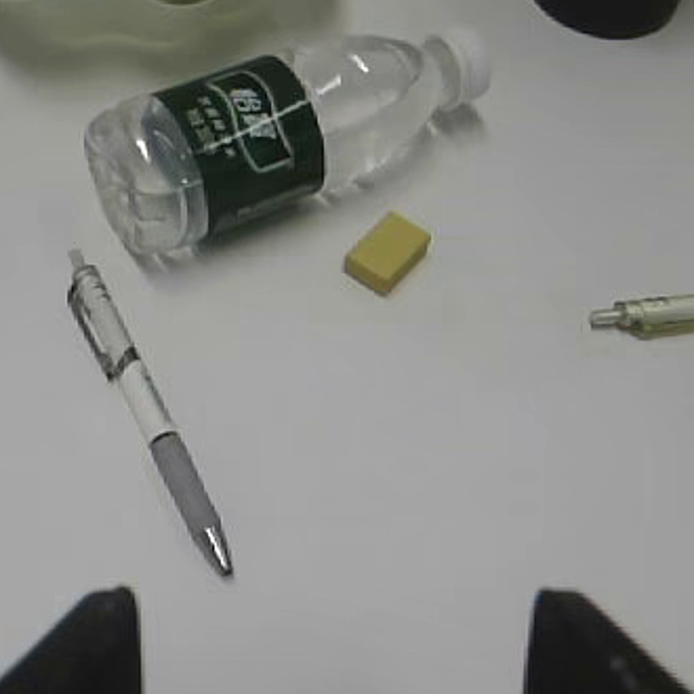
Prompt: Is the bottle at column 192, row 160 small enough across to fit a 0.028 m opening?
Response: no

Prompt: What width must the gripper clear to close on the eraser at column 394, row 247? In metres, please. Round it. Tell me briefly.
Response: The eraser at column 394, row 247 is approximately 0.02 m in width.

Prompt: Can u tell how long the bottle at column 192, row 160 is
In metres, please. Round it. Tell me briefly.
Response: The estimated length of the bottle at column 192, row 160 is 0.17 m.

